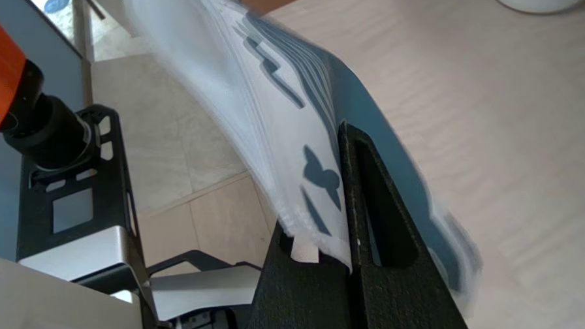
Prompt: Please identify which of the point at <29, 306> and the point at <71, 266> is nearest the camera.
A: the point at <71, 266>
B: the point at <29, 306>
Response: B

Prompt: Can you measure the point at <409, 29> to the point at <387, 64>?
A: 0.6 cm
B: 4.7 cm
C: 2.4 cm
D: 1.2 cm
Response: B

Prompt: Work out how much farther the point at <17, 66> lies from the camera than the point at <533, 96> does.
A: 13.7 cm
B: 9.0 cm
C: 5.9 cm
D: 3.9 cm
Response: A

